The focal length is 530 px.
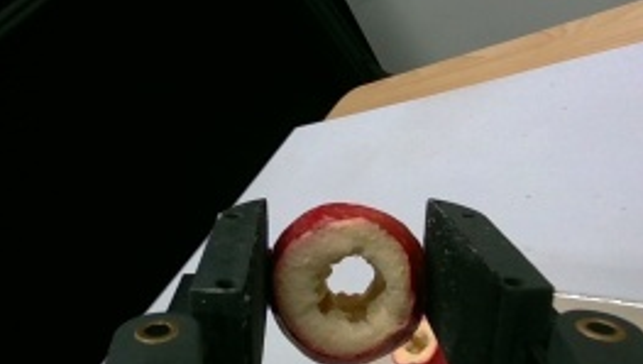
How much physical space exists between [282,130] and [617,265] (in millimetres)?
1211

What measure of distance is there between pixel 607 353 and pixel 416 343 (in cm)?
19.7

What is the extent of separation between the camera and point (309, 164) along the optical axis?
547 mm

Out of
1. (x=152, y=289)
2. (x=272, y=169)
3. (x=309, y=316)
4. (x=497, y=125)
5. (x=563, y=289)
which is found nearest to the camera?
(x=309, y=316)

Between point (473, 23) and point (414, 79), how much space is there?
3.721ft

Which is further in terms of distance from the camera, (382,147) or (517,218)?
(382,147)

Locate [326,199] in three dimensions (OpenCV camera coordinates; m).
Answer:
(0.004, 0.016, 0.467)

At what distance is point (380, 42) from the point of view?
1.818 metres

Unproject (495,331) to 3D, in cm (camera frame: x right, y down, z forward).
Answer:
(2.3, 2.0, 7.0)

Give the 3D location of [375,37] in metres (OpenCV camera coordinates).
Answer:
(0.178, -0.480, 1.812)

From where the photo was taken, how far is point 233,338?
6.8 centimetres

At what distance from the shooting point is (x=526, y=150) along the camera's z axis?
339mm

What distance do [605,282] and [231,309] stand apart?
8.59 inches

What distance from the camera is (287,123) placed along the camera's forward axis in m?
1.424

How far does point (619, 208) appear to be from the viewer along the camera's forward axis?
0.857ft

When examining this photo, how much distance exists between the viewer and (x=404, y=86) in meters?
0.568

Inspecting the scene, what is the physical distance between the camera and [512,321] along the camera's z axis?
0.069 meters

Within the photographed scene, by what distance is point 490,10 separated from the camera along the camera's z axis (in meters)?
1.540

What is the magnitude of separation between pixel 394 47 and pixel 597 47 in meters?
1.441

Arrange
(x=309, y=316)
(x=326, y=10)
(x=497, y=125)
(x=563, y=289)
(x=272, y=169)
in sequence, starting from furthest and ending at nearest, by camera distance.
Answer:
(x=326, y=10) > (x=272, y=169) > (x=497, y=125) > (x=563, y=289) > (x=309, y=316)

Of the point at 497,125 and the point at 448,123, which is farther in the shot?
the point at 448,123

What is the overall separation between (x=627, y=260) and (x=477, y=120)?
18.6 centimetres

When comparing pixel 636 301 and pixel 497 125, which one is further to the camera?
pixel 497 125
